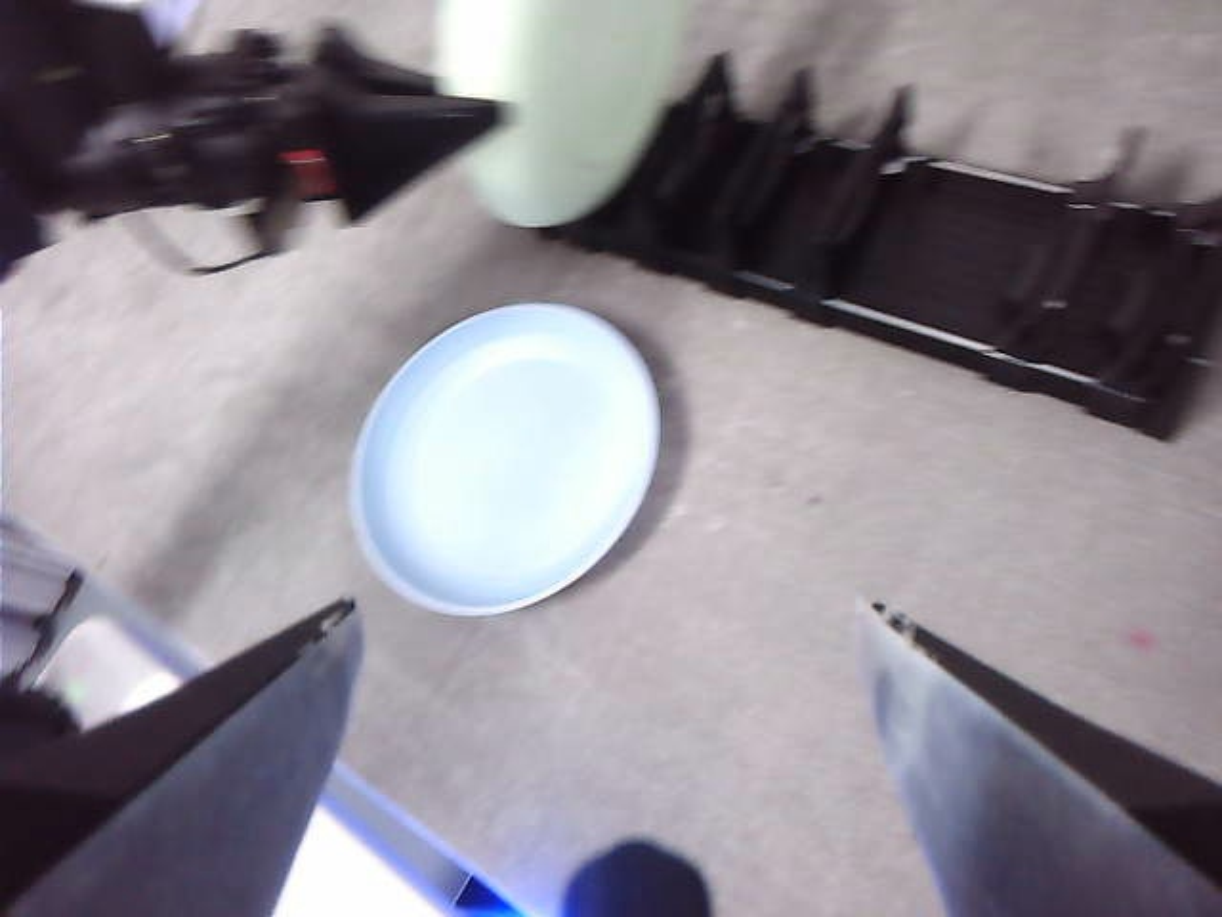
Of the plate @ (506, 457) and the black rack @ (1062, 291), the more distant from the viewpoint is the plate.
The real width of the plate @ (506, 457) is roughly 19.9 centimetres.
